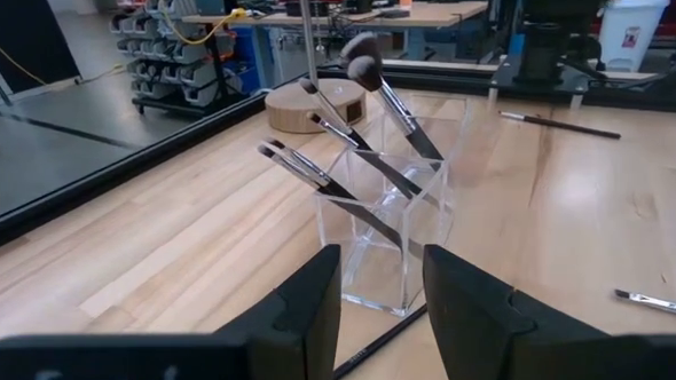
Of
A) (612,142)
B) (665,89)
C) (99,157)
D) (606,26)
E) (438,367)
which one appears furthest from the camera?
(606,26)

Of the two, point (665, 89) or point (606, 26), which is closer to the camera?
point (665, 89)

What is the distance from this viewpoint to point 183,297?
0.254m

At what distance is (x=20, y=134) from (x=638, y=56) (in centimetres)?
509.9

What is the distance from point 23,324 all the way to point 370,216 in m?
0.238

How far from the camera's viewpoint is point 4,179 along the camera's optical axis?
2.423 meters

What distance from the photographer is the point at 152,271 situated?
27.9cm

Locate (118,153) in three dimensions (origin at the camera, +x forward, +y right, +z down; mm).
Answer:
(2636, -1533, -251)

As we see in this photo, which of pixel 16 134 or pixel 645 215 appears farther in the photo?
pixel 16 134

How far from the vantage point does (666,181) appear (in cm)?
32.2

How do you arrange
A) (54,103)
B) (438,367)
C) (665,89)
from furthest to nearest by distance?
(54,103), (665,89), (438,367)

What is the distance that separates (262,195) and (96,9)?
5504 mm

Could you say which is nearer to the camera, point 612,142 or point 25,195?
point 612,142

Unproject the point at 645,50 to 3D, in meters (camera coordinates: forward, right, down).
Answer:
(2.928, 2.498, -1.130)

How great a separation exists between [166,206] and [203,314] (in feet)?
0.507

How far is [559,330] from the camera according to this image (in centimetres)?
5.8

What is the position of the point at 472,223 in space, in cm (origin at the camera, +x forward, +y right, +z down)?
(29.5, 10.9, 2.7)

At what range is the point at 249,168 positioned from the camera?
1.344 ft

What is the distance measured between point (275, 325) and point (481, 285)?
0.043m

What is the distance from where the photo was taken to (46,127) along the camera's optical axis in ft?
10.612

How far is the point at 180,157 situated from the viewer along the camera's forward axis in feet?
1.478

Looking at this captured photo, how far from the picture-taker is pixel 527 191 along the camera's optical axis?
32.7 cm

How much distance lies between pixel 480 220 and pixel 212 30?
274.6 cm
